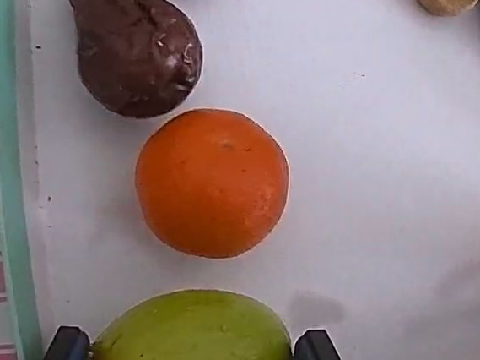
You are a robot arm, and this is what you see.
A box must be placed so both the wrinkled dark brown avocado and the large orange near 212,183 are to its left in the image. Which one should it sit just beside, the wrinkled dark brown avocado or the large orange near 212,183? The large orange
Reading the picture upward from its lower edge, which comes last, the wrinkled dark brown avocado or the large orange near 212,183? The wrinkled dark brown avocado
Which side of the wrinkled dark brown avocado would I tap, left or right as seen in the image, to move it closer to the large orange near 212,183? Left
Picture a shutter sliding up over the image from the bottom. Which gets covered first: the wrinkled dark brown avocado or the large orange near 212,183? The large orange
